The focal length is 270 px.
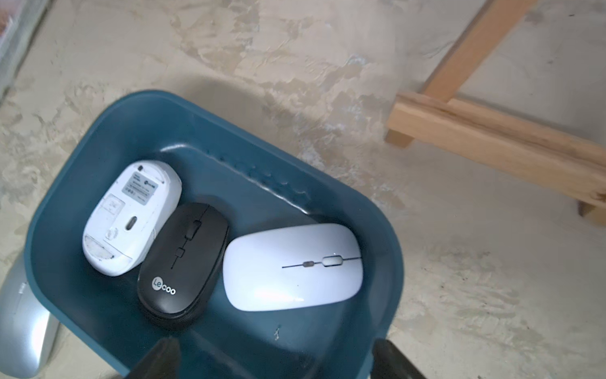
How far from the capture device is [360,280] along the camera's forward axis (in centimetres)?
21.2

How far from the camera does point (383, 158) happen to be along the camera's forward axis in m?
0.255

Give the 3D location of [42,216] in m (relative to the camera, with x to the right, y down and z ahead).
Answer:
(-0.194, 0.019, 0.182)

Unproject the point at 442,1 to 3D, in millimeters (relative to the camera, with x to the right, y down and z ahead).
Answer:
(136, -174, 295)

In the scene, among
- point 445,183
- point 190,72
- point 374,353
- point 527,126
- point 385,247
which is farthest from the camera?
point 190,72

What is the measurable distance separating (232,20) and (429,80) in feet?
0.701

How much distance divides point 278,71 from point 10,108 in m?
0.310

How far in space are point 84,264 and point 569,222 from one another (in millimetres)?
397

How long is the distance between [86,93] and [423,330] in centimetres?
39.5

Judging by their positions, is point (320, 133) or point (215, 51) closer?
point (320, 133)

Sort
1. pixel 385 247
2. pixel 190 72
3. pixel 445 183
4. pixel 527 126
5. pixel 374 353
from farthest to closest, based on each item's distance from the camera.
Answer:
1. pixel 190 72
2. pixel 445 183
3. pixel 527 126
4. pixel 385 247
5. pixel 374 353

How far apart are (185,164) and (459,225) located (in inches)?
9.76

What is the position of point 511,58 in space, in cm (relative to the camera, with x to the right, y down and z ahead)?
(18.9, -11.1, 27.7)

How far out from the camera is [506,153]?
19.6 centimetres

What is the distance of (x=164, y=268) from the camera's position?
20.4cm

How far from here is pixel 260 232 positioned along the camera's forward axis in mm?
218

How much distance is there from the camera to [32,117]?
0.277 metres

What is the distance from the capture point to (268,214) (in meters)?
0.243

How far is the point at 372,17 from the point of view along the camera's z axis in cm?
29.3

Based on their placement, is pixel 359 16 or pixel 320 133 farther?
pixel 359 16

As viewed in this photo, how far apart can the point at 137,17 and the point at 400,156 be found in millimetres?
323

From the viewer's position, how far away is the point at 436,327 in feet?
0.722

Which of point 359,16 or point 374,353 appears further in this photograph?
point 359,16
